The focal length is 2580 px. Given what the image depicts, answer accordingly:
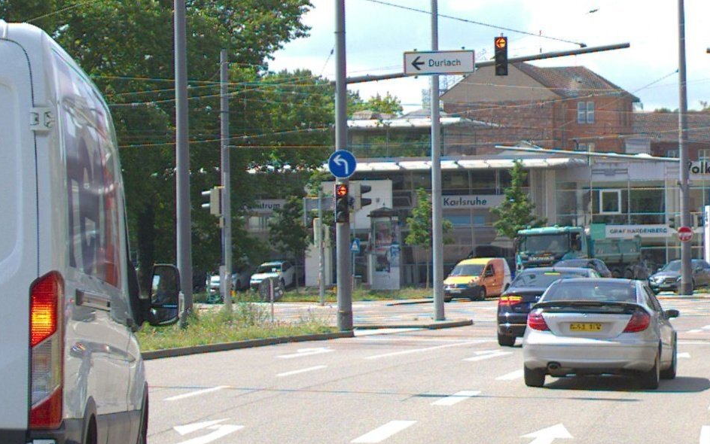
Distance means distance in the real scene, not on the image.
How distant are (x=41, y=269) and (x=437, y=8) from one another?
4414 cm

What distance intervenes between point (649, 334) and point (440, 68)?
23.3m

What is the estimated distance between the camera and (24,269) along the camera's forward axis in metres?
10.0

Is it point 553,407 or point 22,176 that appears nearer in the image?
point 22,176

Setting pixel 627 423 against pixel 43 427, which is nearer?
pixel 43 427

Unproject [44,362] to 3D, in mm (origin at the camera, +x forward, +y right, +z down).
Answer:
(10006, -1198, 538)

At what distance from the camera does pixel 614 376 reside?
34.4 metres

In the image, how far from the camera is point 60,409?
1011cm

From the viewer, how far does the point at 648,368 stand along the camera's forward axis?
31.8m

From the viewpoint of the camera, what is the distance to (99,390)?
1094 centimetres

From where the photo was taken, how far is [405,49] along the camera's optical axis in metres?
54.4

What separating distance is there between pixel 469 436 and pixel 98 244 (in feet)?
41.1

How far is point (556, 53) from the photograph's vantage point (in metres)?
53.9

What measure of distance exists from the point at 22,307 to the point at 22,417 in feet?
1.39

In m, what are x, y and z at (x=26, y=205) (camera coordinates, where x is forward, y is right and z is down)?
(10.07, -1.27, -0.06)

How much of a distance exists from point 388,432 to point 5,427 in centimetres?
1359

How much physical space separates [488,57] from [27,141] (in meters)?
44.2

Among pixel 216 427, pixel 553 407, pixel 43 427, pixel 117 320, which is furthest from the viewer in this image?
pixel 553 407

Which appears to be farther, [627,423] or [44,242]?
[627,423]

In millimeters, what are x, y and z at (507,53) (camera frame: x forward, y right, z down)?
(54046, 3184, -3517)

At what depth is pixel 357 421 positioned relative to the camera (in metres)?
25.4

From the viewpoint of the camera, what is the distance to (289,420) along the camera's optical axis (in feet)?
82.9

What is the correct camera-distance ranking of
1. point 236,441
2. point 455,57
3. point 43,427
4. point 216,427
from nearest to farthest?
point 43,427 → point 236,441 → point 216,427 → point 455,57
